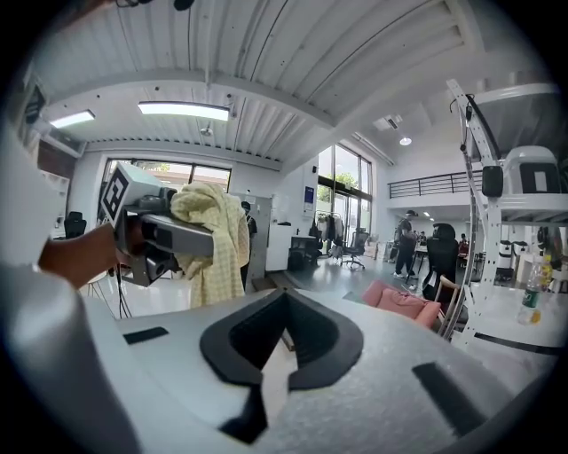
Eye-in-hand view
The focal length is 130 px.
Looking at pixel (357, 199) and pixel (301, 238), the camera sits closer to pixel (301, 238).
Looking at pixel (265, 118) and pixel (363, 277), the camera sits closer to pixel (265, 118).
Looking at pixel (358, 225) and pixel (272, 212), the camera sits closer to pixel (272, 212).
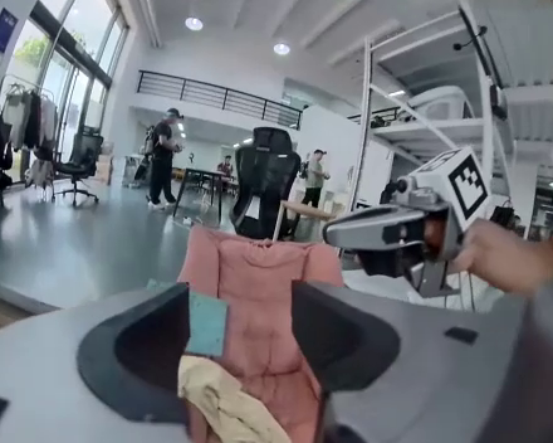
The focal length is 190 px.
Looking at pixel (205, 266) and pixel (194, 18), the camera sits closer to pixel (205, 266).
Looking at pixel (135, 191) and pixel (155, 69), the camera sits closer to pixel (135, 191).
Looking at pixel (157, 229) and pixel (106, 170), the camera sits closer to pixel (157, 229).
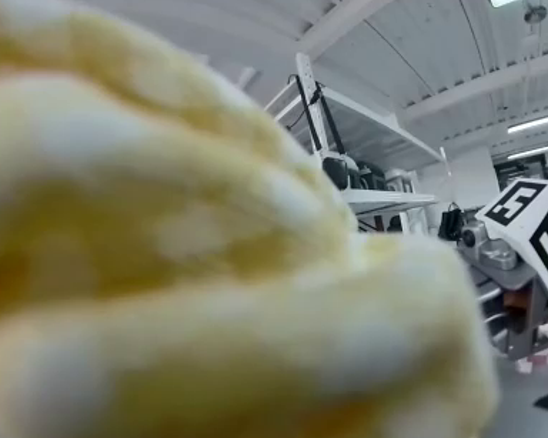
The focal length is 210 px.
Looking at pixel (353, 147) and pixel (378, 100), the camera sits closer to pixel (353, 147).
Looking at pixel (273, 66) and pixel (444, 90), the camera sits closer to pixel (273, 66).
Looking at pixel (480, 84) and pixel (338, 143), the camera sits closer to pixel (338, 143).
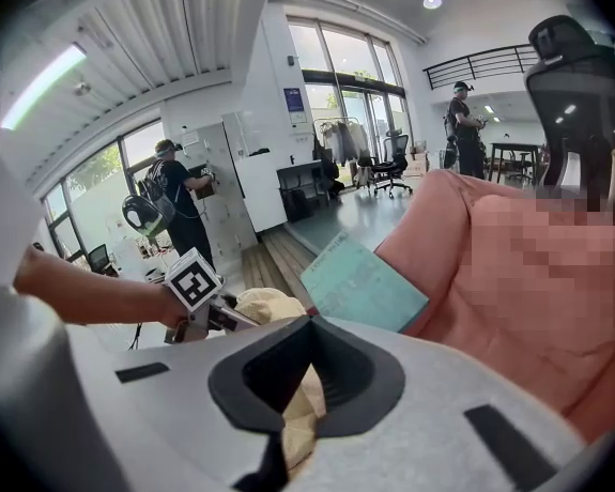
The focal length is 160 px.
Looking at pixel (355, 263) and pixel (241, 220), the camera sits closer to pixel (355, 263).
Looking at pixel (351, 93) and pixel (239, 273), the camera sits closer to pixel (239, 273).
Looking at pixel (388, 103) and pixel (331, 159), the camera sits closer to pixel (331, 159).
